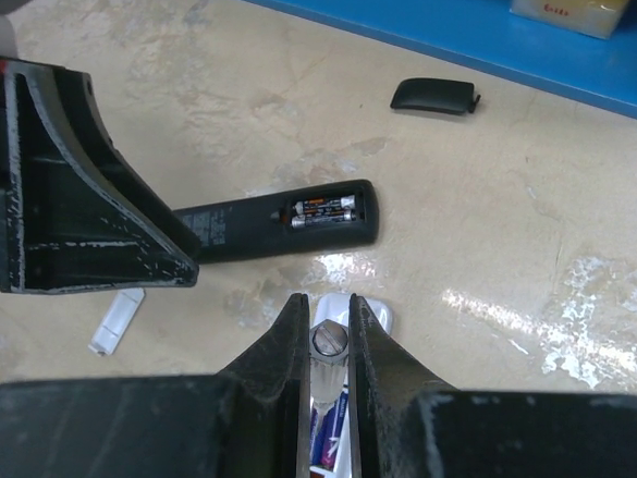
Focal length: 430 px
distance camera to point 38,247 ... 8.0 inches
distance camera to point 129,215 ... 8.4 inches
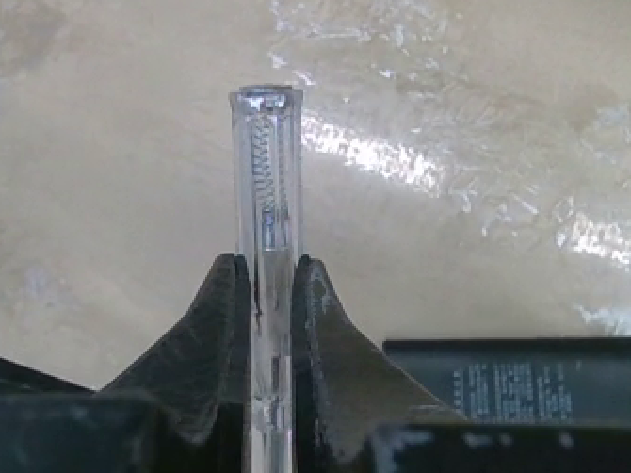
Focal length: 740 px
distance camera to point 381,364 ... 3.7 inches
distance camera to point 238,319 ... 4.3 inches
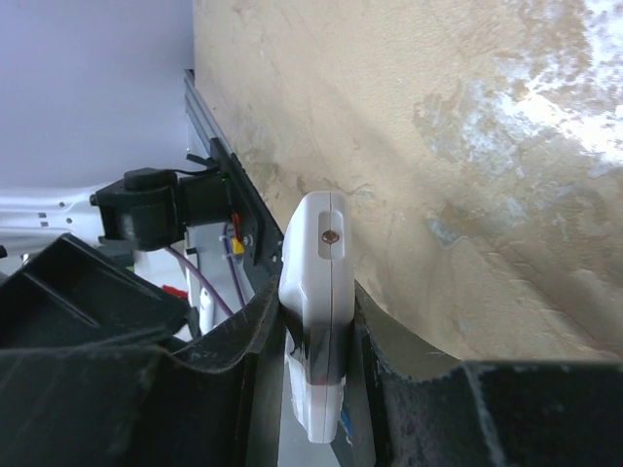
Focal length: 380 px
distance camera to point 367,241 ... 9.9 inches
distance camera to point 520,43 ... 5.4 inches
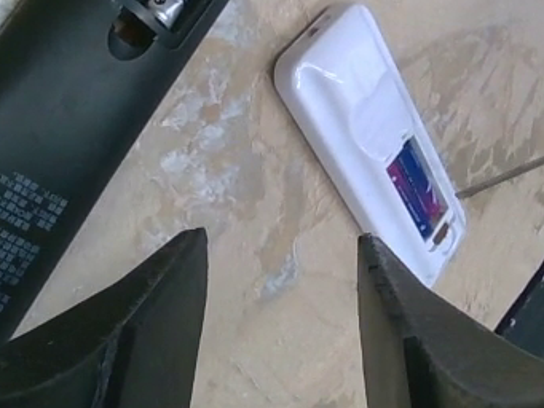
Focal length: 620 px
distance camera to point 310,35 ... 8.8 inches
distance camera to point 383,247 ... 5.3 inches
